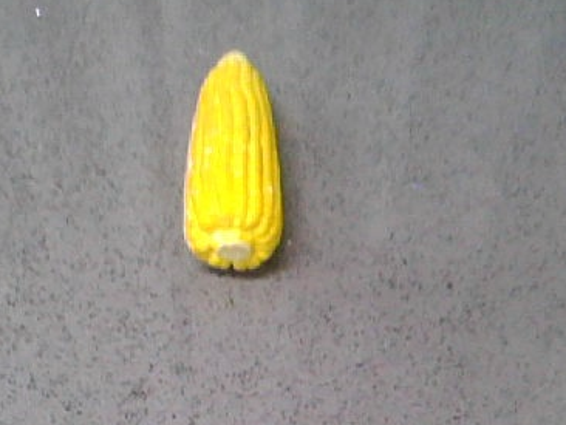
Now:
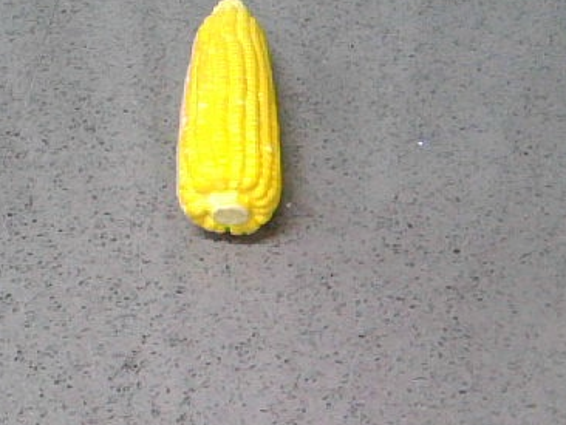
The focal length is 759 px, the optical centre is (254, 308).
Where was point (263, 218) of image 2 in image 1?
[265, 254]
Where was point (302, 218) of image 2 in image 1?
[302, 255]
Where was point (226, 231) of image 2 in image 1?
[230, 266]
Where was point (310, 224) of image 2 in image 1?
[309, 260]
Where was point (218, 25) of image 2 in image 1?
[223, 77]
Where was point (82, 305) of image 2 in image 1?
[92, 336]
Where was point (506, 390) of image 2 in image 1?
[498, 416]
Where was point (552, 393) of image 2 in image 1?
[543, 419]
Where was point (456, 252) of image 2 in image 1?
[450, 287]
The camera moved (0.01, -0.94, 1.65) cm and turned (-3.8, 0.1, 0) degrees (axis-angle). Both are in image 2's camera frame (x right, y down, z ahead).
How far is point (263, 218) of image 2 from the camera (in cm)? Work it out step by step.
In image 1: (265, 254)
Lens distortion: small
With the camera's turn undone = (265, 254) rotated by (3.8, -0.1, 0) degrees = (264, 203)
Parallax in y = 203 - 218 = -15 px
Pixels from centre = 203 - 308 = -105 px
Depth = (focal length · move down - pixels from centre · move ahead) / parallax = (759 · (-0.94) - (-105) · 1.65) / (-15) = (-713.46 - (-173.25)) / (-15) = -540.21 / (-15) = 36.0 cm
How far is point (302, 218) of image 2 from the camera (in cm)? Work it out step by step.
In image 1: (302, 255)
Lens distortion: small
With the camera's turn undone = (302, 255) rotated by (3.8, -0.1, 0) degrees = (301, 204)
Parallax in y = 204 - 218 = -14 px
Pixels from centre = 204 - 308 = -104 px
Depth = (focal length · move down - pixels from centre · move ahead) / parallax = (759 · (-0.94) - (-104) · 1.65) / (-14) = (-713.46 - (-171.6)) / (-14) = -541.86 / (-14) = 38.7 cm
